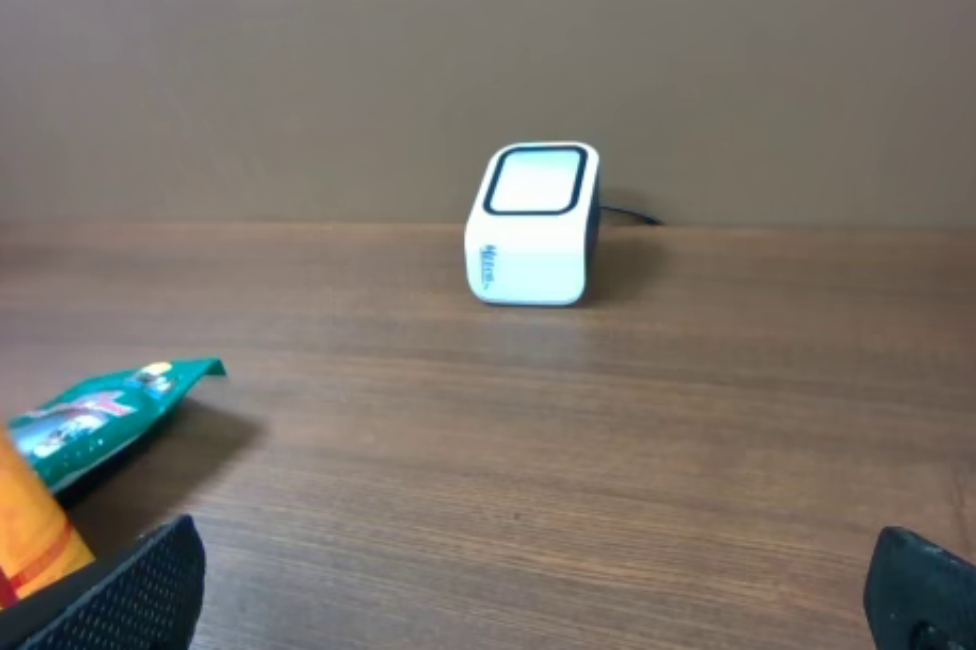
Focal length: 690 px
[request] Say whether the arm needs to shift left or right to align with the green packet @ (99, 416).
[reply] The green packet @ (99, 416)? left.
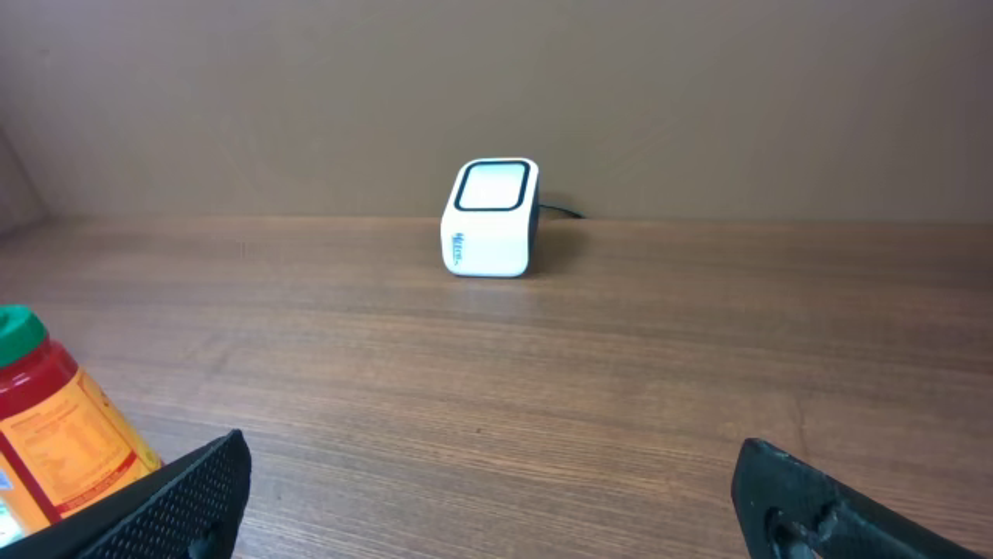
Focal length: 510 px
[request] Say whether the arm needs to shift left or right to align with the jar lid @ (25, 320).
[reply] The jar lid @ (25, 320)? left.
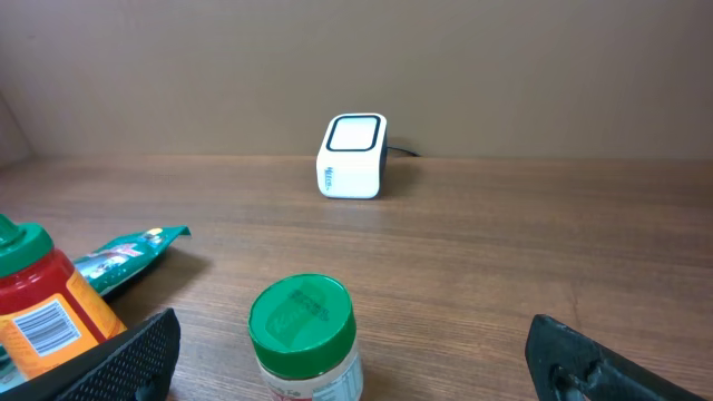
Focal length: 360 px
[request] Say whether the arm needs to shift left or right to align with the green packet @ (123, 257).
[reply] The green packet @ (123, 257)? left.
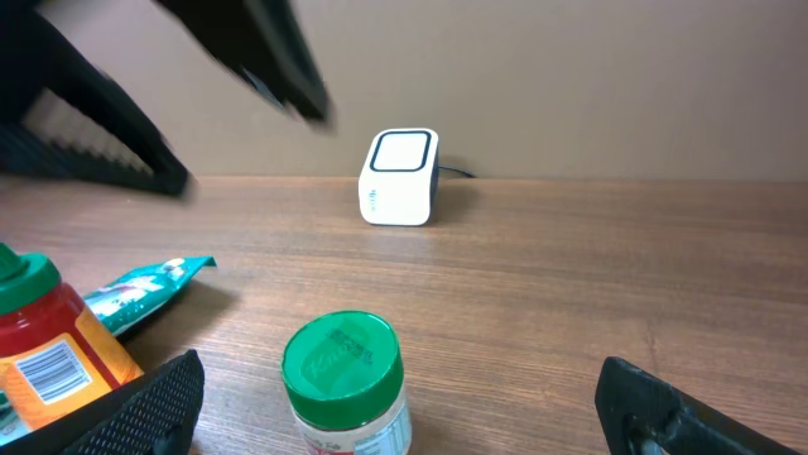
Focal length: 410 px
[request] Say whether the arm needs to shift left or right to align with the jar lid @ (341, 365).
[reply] The jar lid @ (341, 365)? left.
